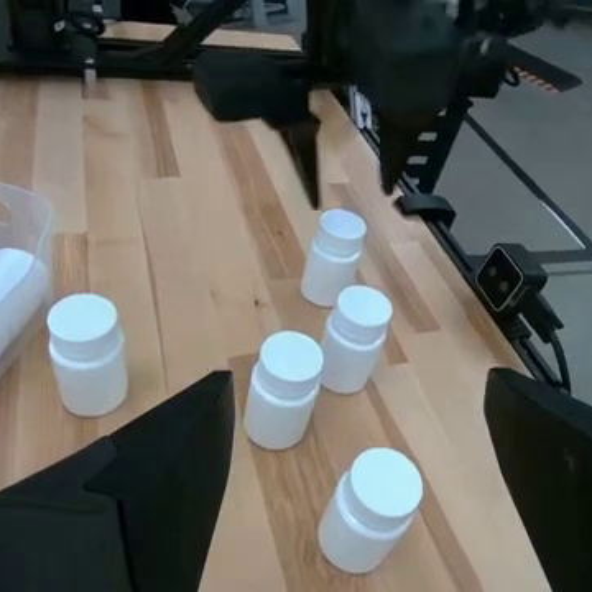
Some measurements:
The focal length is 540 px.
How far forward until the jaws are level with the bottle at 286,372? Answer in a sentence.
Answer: For the fingertips to be even with the bottle at 286,372, the arm must advance 16.1 centimetres.
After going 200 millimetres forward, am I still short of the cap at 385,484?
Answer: Nope
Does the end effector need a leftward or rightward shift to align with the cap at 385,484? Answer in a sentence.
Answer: The lateral correction needed for the cap at 385,484 is to the right.
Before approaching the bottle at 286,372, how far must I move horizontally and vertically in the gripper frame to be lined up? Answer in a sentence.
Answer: The alignment correction needed for the bottle at 286,372 in the end effector's frame is 2.7 centimetres to the left and 7.9 centimetres down.
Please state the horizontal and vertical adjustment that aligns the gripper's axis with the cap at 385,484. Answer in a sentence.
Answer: To line the gripper up with the cap at 385,484 in its own frame, it should move 2.2 centimetres to the right and 11.2 centimetres down.
